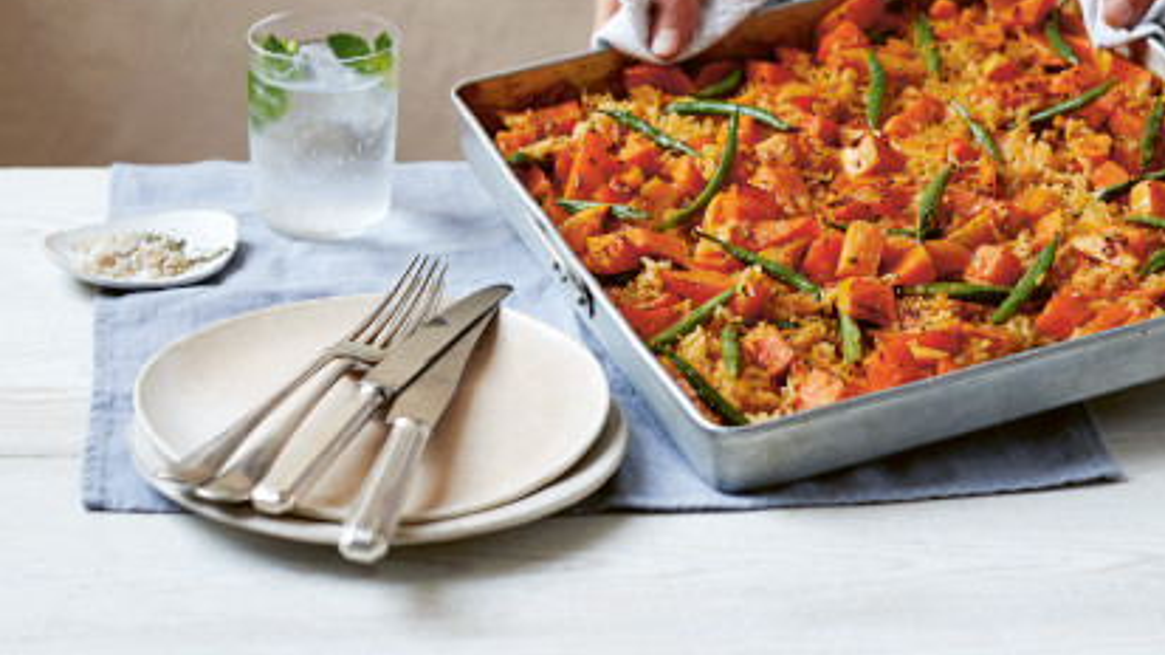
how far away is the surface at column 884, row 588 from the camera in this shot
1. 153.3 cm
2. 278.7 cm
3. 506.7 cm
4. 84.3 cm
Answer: 1
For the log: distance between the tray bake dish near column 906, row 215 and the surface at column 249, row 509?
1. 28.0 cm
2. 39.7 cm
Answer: 2
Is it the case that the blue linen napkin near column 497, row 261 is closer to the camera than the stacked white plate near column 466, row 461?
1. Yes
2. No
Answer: 2
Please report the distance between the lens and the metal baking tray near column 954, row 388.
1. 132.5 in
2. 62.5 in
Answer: 2
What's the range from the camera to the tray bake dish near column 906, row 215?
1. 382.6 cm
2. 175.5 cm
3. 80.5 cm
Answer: 2
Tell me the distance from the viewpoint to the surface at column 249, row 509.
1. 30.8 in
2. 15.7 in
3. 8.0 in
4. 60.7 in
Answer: 4
